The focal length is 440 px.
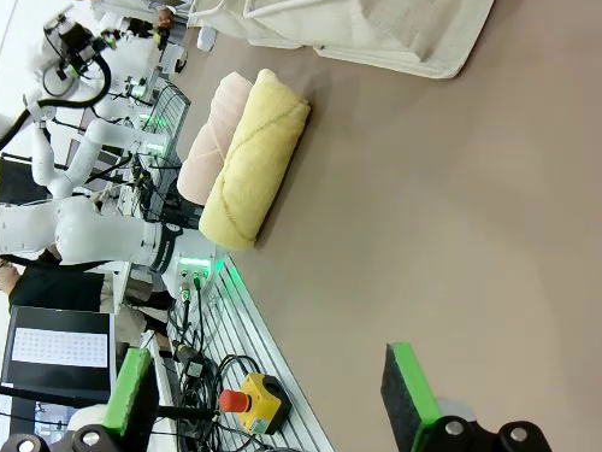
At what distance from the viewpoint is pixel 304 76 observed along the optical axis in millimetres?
594

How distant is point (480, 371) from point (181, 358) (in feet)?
2.99

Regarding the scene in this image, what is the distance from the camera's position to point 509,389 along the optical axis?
0.767 feet

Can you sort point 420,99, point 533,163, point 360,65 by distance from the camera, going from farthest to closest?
point 360,65
point 420,99
point 533,163

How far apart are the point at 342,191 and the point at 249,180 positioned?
13.7cm

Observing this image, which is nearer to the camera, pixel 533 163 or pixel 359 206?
pixel 533 163

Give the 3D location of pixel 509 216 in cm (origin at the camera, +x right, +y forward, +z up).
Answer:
(13.9, 27.0, 0.8)

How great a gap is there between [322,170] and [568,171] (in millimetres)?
289

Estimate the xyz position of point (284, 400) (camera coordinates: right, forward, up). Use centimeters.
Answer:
(-2.4, 67.2, -28.2)

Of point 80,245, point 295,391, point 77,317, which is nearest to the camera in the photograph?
point 295,391

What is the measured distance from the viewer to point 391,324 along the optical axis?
1.105 feet

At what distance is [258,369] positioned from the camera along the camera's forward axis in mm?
779

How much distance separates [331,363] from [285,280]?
13.3 centimetres

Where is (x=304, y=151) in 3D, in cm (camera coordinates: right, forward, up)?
(0.4, 53.4, 9.2)

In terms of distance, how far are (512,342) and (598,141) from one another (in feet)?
0.44

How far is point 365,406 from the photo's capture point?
1.099ft

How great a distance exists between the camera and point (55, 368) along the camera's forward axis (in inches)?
43.92

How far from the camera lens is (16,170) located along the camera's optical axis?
2.27 meters

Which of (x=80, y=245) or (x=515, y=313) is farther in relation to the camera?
(x=80, y=245)

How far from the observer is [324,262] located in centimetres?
43.9

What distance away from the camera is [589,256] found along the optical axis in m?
0.21

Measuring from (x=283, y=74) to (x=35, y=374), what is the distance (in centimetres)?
108.2
